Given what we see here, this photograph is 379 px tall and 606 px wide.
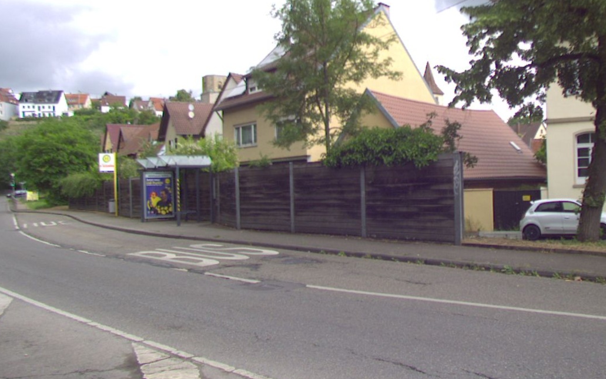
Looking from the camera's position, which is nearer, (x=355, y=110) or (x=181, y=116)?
(x=355, y=110)

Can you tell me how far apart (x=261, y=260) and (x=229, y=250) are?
2.39 m

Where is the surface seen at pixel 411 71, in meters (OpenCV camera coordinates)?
(7.42, -7.77, 39.28)

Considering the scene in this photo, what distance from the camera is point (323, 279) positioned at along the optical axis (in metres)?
10.2

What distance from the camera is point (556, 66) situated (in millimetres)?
14761

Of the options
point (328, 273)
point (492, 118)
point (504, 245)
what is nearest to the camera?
point (328, 273)

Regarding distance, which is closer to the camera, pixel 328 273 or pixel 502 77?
pixel 328 273

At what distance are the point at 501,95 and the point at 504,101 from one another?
1.44 m

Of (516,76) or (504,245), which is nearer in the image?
(504,245)

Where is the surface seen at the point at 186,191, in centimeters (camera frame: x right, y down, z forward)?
(-509, 7, 2660)

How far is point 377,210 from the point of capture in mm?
14902

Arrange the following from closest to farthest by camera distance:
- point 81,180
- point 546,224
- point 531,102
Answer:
1. point 531,102
2. point 546,224
3. point 81,180

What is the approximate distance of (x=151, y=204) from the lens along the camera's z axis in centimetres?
2694

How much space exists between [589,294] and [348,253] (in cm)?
593

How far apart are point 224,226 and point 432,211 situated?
1018 cm

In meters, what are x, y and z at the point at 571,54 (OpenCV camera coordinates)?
(6.75, -3.29, 14.17)

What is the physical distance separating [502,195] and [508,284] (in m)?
17.5

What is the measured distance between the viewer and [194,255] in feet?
48.0

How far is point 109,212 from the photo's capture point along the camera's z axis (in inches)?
1454

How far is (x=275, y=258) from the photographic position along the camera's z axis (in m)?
13.4

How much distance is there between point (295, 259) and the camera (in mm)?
13038

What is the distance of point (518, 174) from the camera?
31.4 metres

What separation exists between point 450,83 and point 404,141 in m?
2.44
